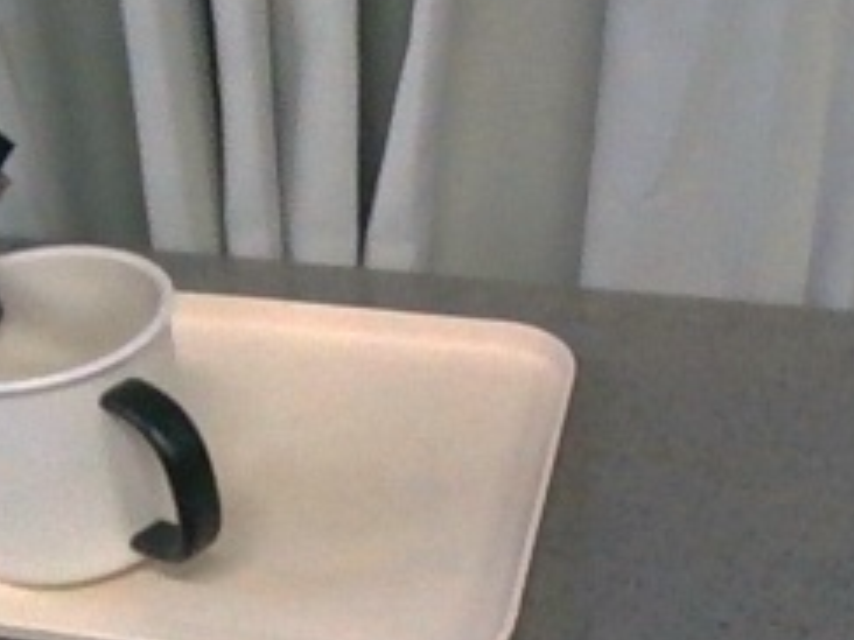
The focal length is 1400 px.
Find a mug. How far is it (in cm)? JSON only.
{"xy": [68, 470], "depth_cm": 44.0}
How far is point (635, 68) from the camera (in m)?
0.602
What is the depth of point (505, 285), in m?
0.683
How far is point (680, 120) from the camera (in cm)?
60.7
